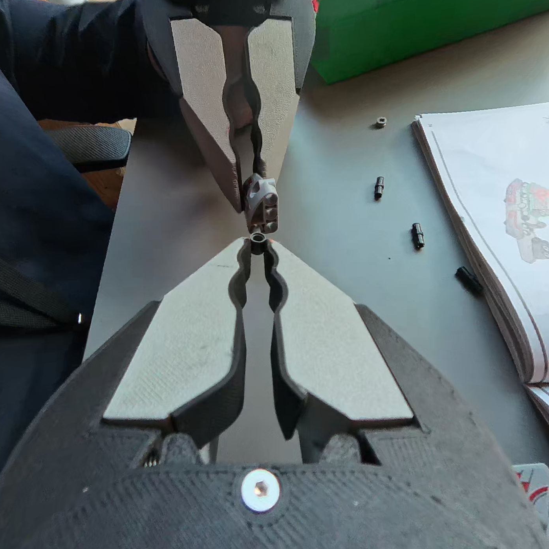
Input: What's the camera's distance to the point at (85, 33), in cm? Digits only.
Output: 26.3
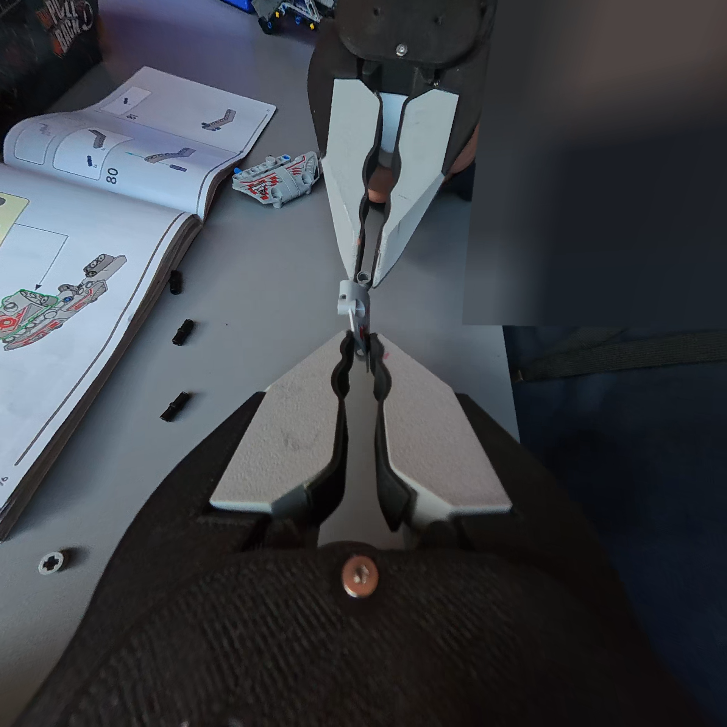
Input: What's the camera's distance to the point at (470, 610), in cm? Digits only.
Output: 4.6
